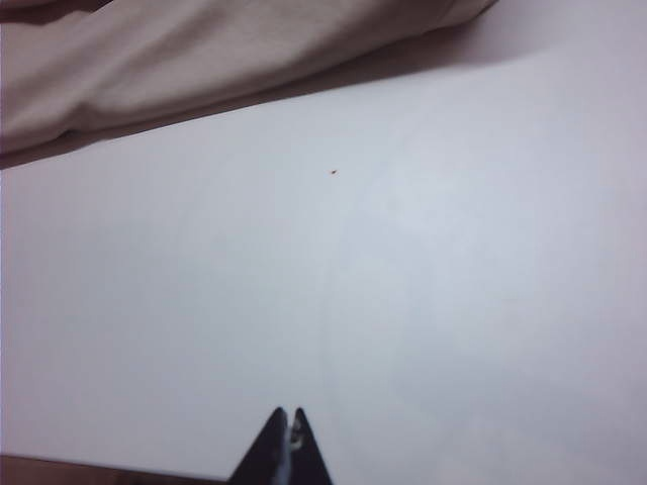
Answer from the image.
### depth of the spot at pixel [473, 256]
Answer in centimeters.
17.0

### How far back from the lens is the spot at pixel [363, 167] in centimeters?
21.2

### distance camera the spot at pixel [207, 235]
Answer in centimeters.
23.3

### What's the camera's distance to the spot at pixel [41, 378] in centimeters?
23.4

### How far away does the spot at pixel [119, 142] sit from the point where this was shot in centimeters?
31.0

### Tell me the distance between the camera and the spot at pixel [325, 221]. Answer in centimeters.
20.6

### Estimate the distance that separates the spot at pixel [41, 378] and the spot at pixel [473, 256]. Answer in centimeters.
21.9

### Where along the depth axis is the spot at pixel [414, 228], counting from the camera in centimeters?
18.5

